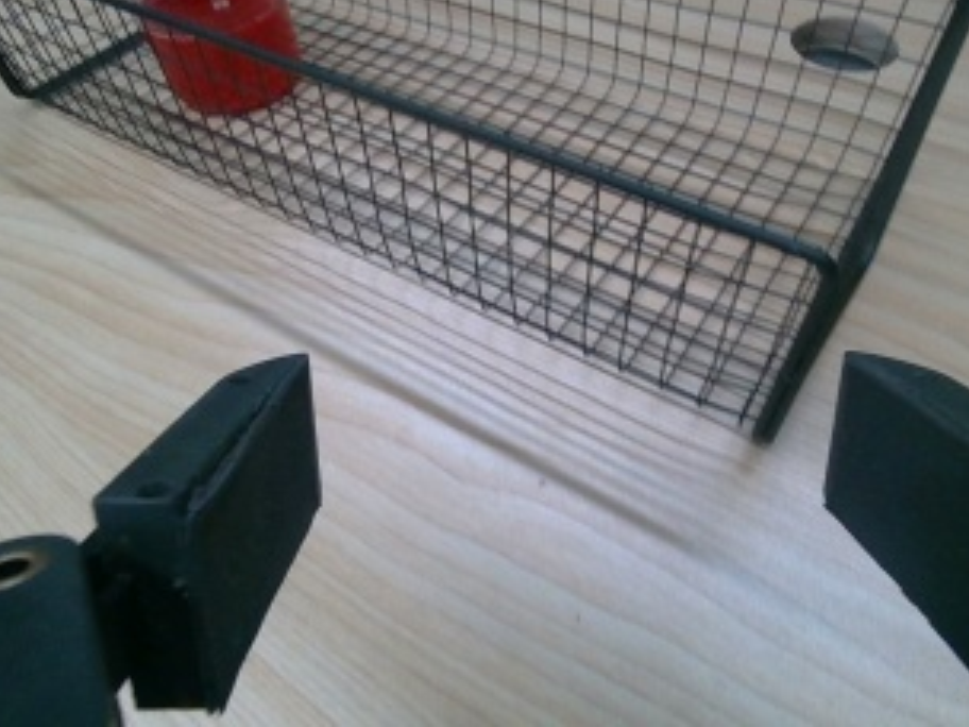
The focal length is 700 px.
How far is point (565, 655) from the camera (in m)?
0.176
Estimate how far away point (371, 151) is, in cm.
30.0
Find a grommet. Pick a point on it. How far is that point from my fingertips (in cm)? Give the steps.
Where the fingertips would meet: pixel (560, 384), depth: about 11.2 cm
Grommet: pixel (849, 39), depth: about 33.6 cm
Forward = object depth - fingertip depth = 33.6 - 11.2 = 22.4 cm
Right of the fingertips: about 15.9 cm
Down from the fingertips: about -15.5 cm
Straight-line distance = sqrt(forward^2 + right^2 + down^2) = sqrt(22.4^2 + 15.9^2 + (-15.5)^2) = 31.5 cm
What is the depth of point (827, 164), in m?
0.284
